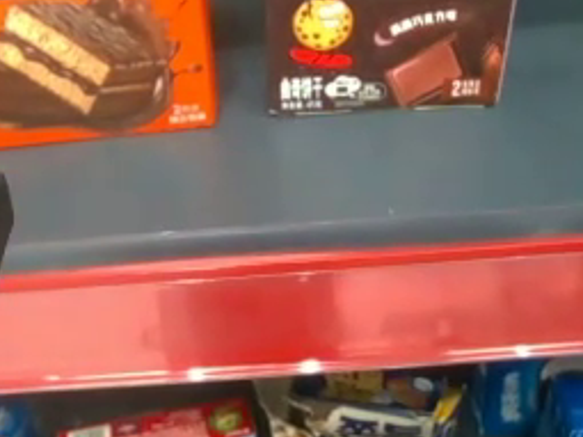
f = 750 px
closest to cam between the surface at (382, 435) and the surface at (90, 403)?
the surface at (382, 435)
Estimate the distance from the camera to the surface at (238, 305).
23.1cm
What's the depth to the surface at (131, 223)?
23.6cm
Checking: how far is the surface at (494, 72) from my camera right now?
27.6cm
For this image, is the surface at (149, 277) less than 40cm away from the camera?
yes
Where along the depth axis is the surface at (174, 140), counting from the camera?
27.0cm
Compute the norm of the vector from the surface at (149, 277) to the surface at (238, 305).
2.9cm
